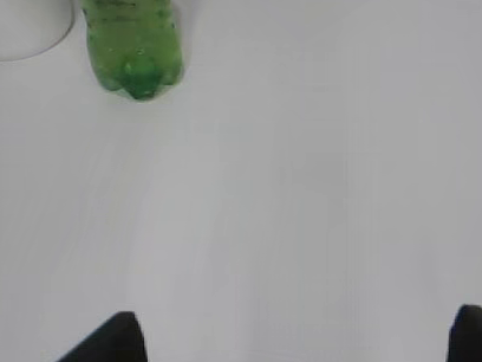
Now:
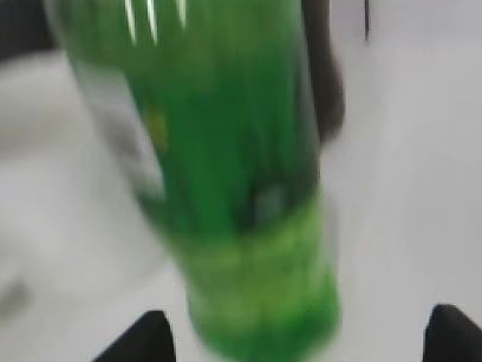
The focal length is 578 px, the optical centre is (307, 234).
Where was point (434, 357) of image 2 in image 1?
on the gripper
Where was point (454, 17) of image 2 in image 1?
out of view
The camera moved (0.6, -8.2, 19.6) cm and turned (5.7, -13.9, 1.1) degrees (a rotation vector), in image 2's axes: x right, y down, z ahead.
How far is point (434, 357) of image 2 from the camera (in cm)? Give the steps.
Same point in image 1: it moves with the camera, so can't triangulate
Estimated depth ≈ 11.3 cm
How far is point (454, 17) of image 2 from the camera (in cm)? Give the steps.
Same point in image 1: out of view, so can't triangulate
Estimated depth ≈ 42.1 cm
